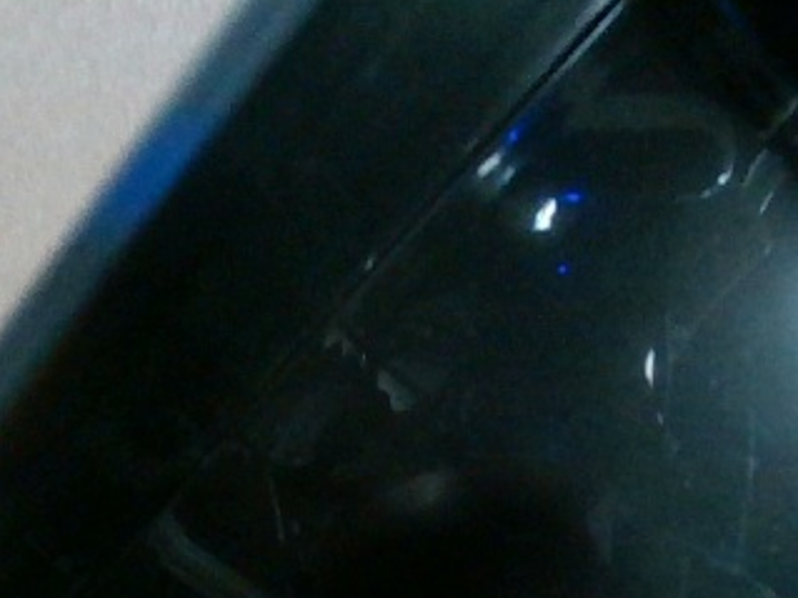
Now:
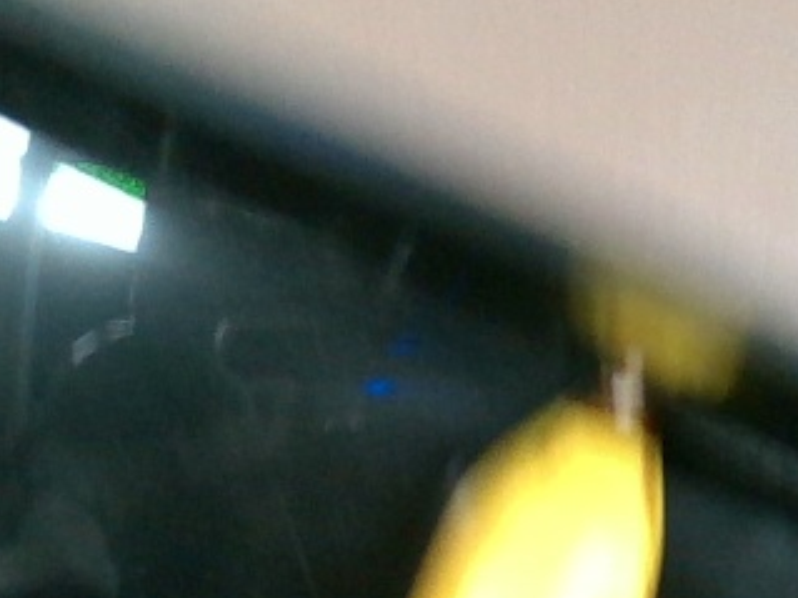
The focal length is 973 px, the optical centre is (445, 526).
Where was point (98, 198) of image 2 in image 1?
out of view
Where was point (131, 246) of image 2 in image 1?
out of view
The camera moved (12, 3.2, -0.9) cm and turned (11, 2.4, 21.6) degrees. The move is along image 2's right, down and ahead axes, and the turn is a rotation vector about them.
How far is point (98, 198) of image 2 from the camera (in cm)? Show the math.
Match in image 1: out of view, so can't triangulate
Depth: about 17.0 cm
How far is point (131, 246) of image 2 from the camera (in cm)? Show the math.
Match in image 1: out of view, so can't triangulate
Depth: about 17.2 cm
